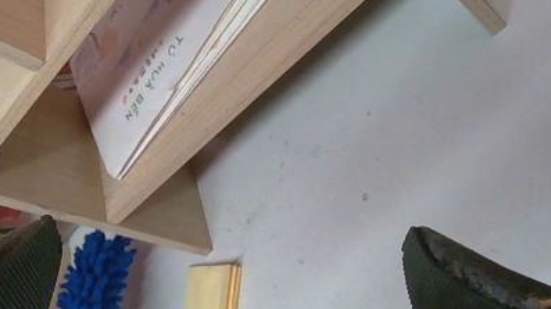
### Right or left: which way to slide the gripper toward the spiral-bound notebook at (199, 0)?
Left

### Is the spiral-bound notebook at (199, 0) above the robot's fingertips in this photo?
Yes

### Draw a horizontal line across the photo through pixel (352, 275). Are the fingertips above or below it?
Above

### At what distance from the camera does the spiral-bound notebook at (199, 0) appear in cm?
~41.8 cm

